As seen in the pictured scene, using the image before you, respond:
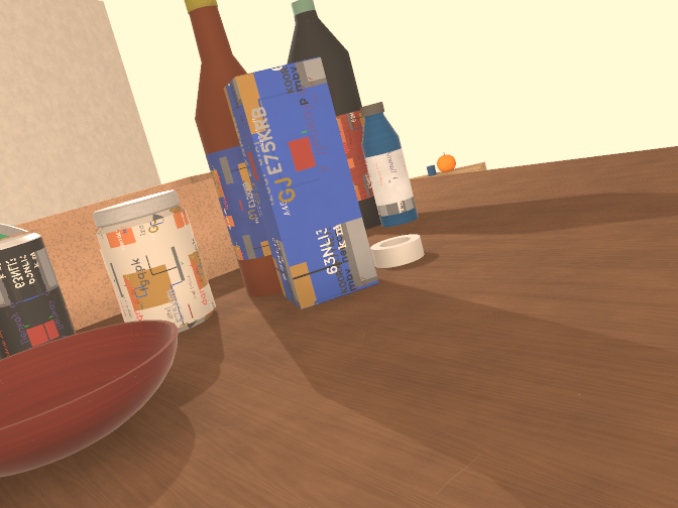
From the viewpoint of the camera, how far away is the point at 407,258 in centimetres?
64.1

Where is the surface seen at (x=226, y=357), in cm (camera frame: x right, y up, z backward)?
(-8.5, -7.8, -50.2)

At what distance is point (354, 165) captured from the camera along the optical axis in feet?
2.877

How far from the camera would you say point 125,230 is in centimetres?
58.6

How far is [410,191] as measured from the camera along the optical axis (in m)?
0.863

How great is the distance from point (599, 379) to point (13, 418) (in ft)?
1.267

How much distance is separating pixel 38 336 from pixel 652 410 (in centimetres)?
49.7

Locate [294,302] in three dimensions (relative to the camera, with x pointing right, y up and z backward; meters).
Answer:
(-0.041, -0.044, -0.602)

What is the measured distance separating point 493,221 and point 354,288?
0.221m

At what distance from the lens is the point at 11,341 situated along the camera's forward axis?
22.65 inches

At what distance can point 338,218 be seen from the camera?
57.8 cm

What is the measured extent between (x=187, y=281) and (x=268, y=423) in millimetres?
275

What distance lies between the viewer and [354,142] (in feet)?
2.868

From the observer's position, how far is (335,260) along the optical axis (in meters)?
0.581

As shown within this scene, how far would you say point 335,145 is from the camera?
22.42 inches

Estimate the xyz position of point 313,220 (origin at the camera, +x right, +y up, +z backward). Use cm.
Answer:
(-2.2, 2.9, -57.1)
